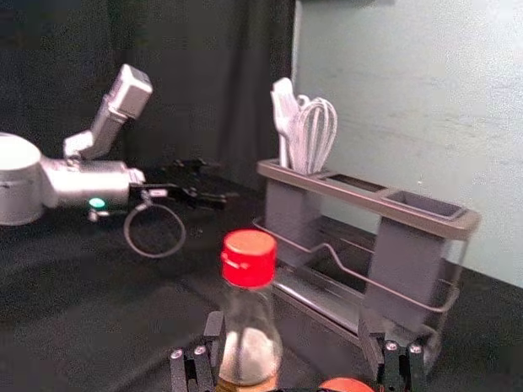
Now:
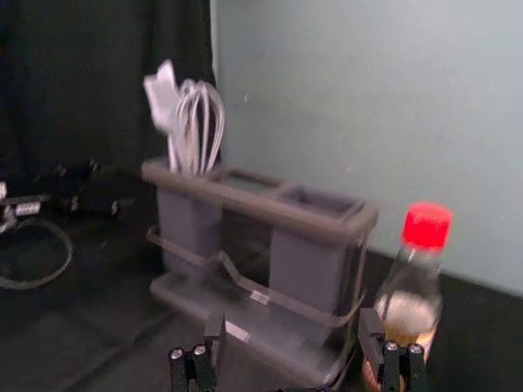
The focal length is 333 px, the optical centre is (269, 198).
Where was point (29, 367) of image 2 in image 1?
[165, 318]
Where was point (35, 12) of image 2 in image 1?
[151, 30]
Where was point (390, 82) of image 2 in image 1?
[470, 101]
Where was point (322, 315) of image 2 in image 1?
[420, 303]
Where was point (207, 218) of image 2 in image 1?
[312, 212]
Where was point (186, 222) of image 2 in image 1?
[293, 214]
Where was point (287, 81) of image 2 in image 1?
[363, 96]
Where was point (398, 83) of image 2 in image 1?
[479, 103]
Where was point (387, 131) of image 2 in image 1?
[463, 149]
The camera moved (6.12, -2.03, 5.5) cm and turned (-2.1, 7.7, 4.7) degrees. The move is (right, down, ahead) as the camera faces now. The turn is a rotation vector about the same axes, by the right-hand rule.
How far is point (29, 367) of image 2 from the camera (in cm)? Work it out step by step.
Same point in image 1: (165, 318)
Lens distortion: small
With the camera's turn undone = (165, 318) rotated by (2.1, -7.7, -4.7) degrees = (126, 320)
Disparity in x = 126 - 29 = 97 px
Pixels from centre = 126 - 269 = -143 px
Depth = (focal length * move right - pixels from centre * move ahead) / disparity = (333 * 6.12 - (-143) * 5.5) / 97 = (2037.96 - (-786.5)) / 97 = 2824.46 / 97 = 29.1 cm
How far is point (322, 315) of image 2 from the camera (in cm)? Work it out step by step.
Same point in image 1: (420, 303)
Lens distortion: small
With the camera's turn undone = (420, 303) rotated by (2.1, -7.7, -4.7) degrees = (375, 275)
Disparity in x = 375 - 322 = 53 px
Pixels from centre = 375 - 269 = 106 px
Depth = (focal length * move right - pixels from centre * move ahead) / disparity = (333 * 6.12 - 106 * 5.5) / 53 = (2037.96 - 583) / 53 = 1454.96 / 53 = 27.5 cm
